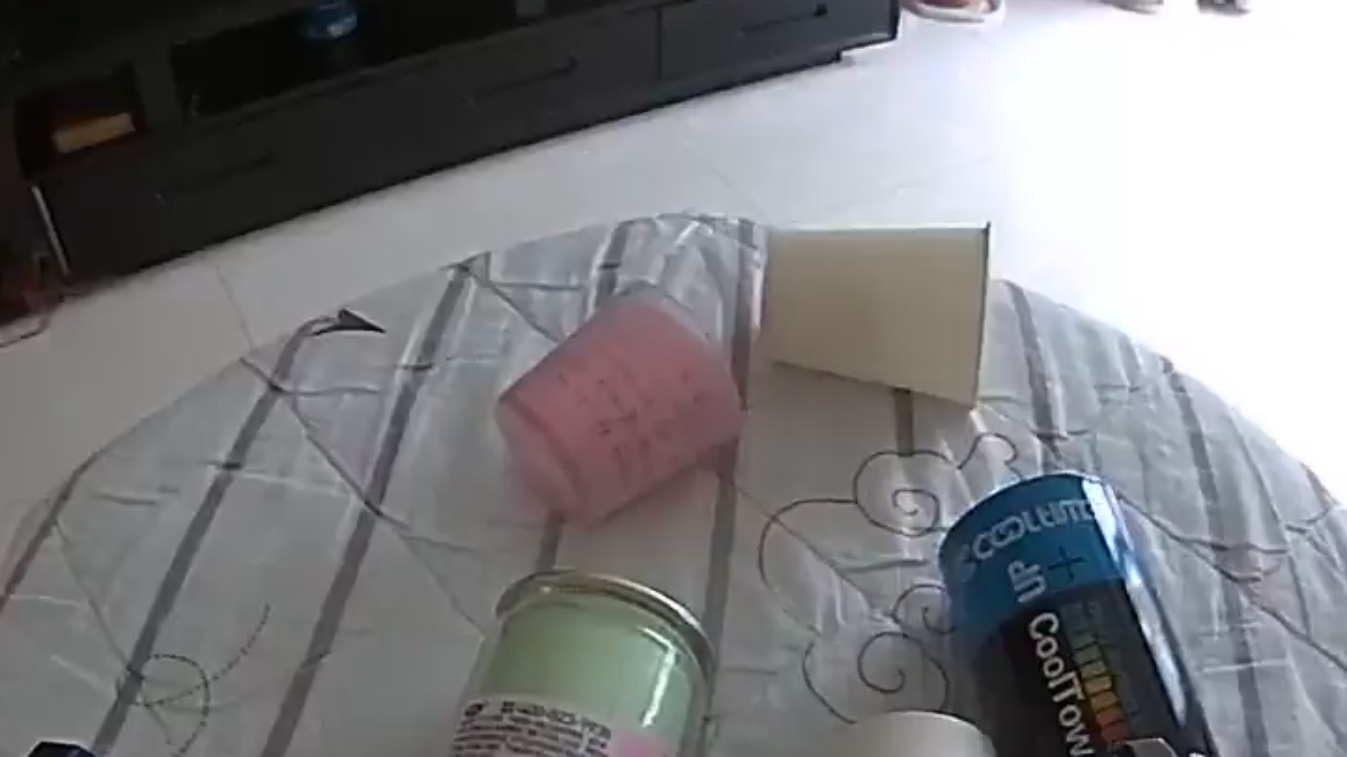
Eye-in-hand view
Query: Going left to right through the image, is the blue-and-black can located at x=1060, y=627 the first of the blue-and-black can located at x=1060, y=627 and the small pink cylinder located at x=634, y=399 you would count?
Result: No.
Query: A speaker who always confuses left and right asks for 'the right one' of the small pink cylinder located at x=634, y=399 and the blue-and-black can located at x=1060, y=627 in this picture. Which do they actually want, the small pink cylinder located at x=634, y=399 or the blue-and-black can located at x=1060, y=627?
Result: The small pink cylinder.
